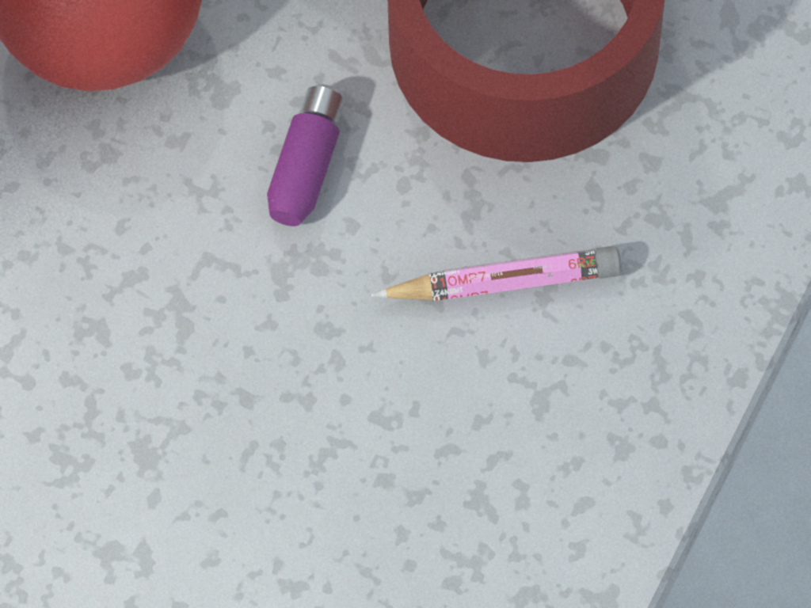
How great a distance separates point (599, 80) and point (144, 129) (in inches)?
6.49

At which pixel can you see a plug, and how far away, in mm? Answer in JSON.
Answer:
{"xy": [305, 156], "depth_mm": 1208}

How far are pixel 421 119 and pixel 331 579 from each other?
173 millimetres

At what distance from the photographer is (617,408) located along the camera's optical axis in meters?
1.19

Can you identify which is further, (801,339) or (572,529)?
(801,339)

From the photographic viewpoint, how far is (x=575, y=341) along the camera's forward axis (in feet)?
3.93

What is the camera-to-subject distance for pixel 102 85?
1206 mm

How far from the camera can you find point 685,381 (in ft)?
3.91

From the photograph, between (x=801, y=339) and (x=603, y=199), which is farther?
(x=801, y=339)

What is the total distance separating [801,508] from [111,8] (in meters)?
0.86

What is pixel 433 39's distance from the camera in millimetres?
1190

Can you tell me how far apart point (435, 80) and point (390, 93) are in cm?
4.6

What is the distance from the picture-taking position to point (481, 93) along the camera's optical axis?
1.18 m

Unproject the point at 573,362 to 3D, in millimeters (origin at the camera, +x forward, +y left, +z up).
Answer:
(1195, -57, -20)

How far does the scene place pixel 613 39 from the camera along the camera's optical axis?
119.0 cm

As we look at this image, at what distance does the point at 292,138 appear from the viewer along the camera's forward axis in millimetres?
1212

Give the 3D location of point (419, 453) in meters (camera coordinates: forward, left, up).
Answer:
(1.182, -0.005, -0.050)
